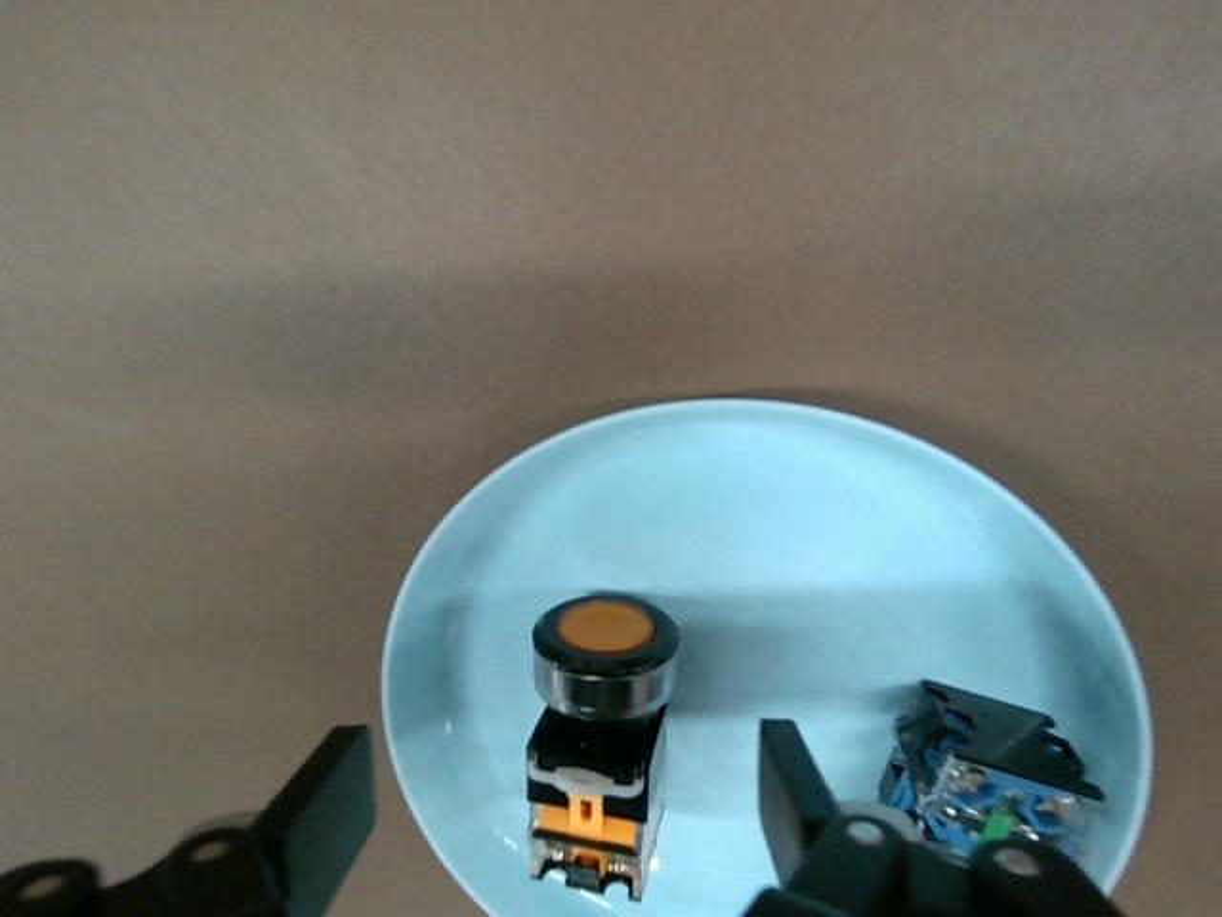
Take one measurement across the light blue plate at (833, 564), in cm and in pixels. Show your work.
True size ≈ 17.5 cm
Opposite edges: (384, 682), (1121, 629)
Apparent size = √((1121 - 384)² + (682 - 629)²) = 739 px
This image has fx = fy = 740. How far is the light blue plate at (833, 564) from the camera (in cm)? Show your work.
Distance from the camera = focal length · true size / apparent size = 740 · 17.5 / 739 = 17.5 cm
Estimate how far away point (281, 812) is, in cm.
11.9
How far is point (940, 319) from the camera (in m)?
0.160
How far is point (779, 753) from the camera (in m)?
0.137
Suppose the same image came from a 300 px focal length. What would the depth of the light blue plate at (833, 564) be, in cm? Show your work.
Distance from the camera = focal length · true size / apparent size = 300 · 17.5 / 739 = 7.1 cm
